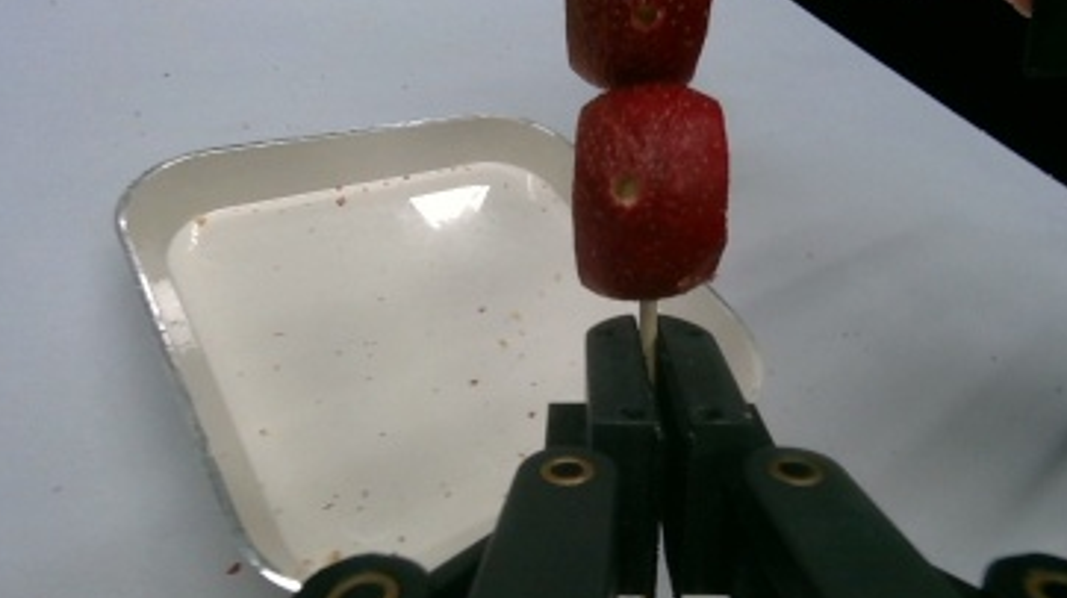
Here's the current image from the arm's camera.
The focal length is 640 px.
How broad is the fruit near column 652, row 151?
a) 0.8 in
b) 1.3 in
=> a)
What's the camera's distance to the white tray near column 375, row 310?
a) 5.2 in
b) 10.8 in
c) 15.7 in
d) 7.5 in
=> d)
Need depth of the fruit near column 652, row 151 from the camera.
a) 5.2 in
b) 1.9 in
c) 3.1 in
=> c)
